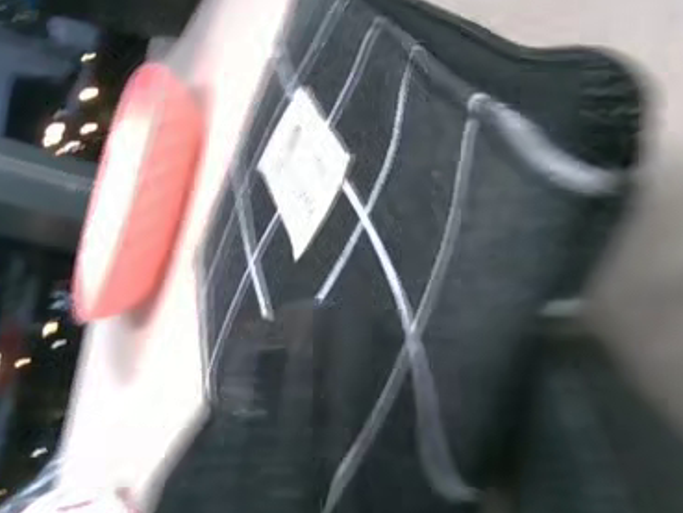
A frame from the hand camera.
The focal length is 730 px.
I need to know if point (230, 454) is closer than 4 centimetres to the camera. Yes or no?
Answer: no
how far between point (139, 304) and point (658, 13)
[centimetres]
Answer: 34.6 centimetres
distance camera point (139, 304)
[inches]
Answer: 16.2 inches
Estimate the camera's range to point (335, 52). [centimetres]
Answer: 15.2 centimetres
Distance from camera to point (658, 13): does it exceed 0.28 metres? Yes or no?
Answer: no
